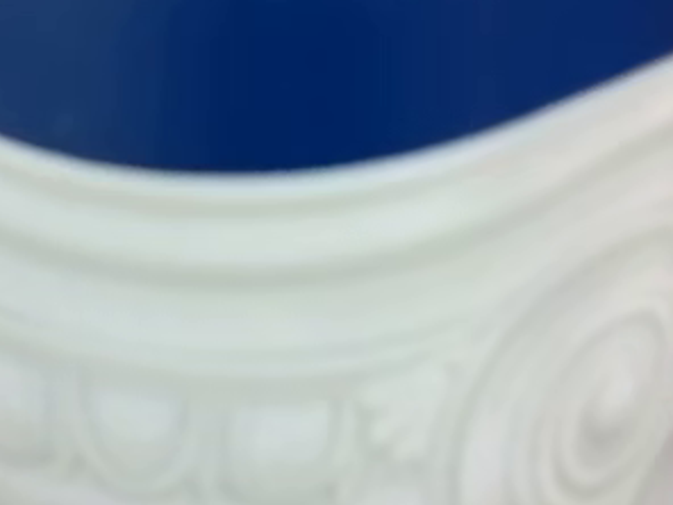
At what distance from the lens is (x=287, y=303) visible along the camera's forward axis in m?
0.07

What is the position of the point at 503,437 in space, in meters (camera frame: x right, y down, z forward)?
(0.008, 0.009, 0.072)

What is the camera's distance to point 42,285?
65 millimetres

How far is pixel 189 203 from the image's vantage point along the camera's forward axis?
0.06 m

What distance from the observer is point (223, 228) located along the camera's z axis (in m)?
0.06

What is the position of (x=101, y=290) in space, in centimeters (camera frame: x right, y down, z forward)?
(-1.1, 0.2, 6.4)

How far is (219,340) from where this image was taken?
0.213ft

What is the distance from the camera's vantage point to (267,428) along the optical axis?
2.61 inches

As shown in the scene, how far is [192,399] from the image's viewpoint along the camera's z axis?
0.215 feet

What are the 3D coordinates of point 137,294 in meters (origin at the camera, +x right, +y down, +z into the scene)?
(-0.009, 0.002, 0.064)

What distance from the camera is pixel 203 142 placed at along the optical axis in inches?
2.43

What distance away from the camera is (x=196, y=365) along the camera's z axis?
65mm
